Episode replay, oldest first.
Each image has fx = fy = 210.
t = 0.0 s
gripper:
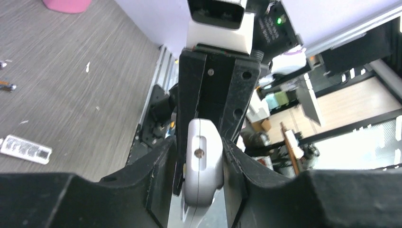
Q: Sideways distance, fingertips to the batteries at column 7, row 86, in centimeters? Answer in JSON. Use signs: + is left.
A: {"left_cm": 26.3}
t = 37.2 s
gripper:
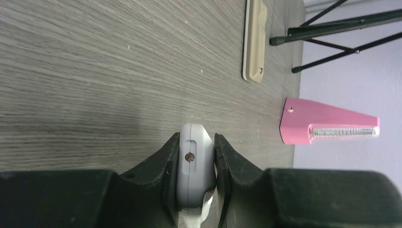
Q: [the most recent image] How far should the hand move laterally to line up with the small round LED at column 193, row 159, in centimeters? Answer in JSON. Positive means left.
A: {"left_cm": 0.1}
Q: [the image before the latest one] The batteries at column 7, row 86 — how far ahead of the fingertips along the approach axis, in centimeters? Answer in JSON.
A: {"estimate_cm": 12.7}
